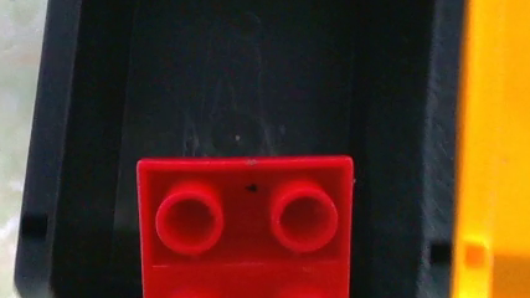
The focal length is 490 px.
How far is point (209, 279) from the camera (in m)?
0.073
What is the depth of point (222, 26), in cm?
21.2
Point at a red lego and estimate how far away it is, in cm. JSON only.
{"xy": [247, 236], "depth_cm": 7.3}
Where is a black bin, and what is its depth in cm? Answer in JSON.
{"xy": [258, 3], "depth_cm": 21.4}
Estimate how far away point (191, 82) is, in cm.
21.0
